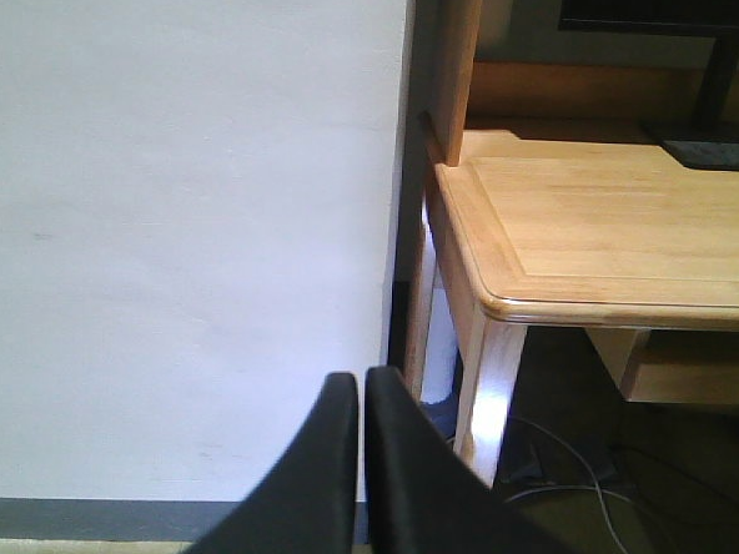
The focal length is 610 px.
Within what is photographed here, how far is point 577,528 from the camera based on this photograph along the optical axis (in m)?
1.22

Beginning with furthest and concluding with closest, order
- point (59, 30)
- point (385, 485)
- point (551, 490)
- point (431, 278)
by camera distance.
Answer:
point (551, 490) > point (431, 278) > point (59, 30) > point (385, 485)

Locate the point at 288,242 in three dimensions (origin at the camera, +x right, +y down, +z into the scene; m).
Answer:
(-0.105, -0.045, 0.812)

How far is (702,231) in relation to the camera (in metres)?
0.65

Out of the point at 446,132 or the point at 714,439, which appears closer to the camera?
the point at 446,132

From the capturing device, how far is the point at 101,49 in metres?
0.68

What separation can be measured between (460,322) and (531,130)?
0.40 meters

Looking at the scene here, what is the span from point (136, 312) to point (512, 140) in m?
0.57

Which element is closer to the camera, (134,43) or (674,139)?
(134,43)

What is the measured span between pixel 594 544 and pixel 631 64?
0.86 m

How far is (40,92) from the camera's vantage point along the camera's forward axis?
0.70 metres

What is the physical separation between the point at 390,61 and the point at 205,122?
227 millimetres

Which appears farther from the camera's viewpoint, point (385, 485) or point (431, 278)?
point (431, 278)

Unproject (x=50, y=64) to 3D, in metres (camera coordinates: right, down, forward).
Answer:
(-0.354, -0.237, 0.681)

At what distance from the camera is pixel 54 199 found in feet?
2.52

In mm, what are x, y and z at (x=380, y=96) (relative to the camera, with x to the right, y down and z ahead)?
(13, -209, 712)

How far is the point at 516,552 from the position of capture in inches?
2.53

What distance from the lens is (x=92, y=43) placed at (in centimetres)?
67.1

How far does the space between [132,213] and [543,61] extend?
629 millimetres

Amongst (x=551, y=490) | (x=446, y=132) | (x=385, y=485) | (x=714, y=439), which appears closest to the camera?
(x=385, y=485)

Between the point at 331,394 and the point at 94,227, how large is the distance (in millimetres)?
772

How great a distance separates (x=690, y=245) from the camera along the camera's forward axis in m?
0.62

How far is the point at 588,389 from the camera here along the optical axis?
1541 mm
